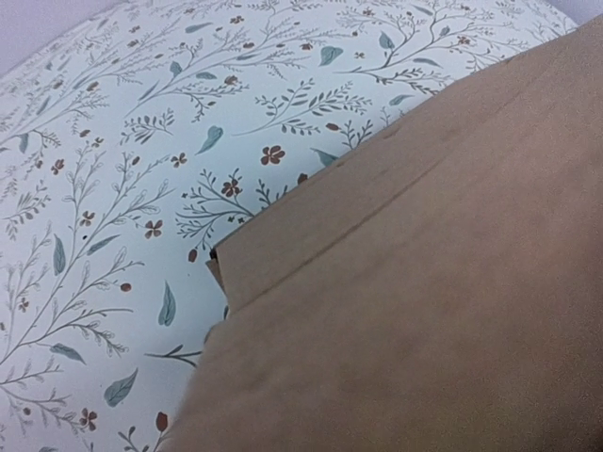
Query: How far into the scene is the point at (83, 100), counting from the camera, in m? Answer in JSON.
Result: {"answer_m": 0.266}
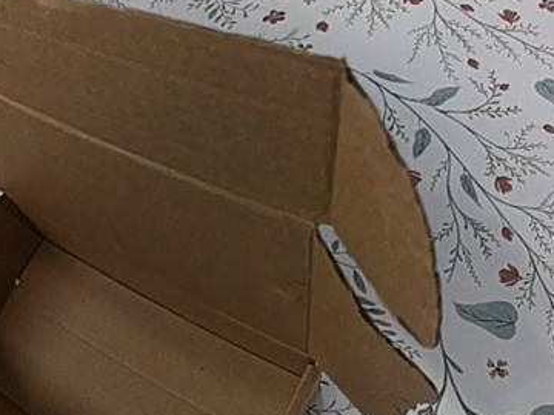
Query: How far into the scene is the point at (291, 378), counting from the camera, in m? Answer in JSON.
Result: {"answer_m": 0.236}
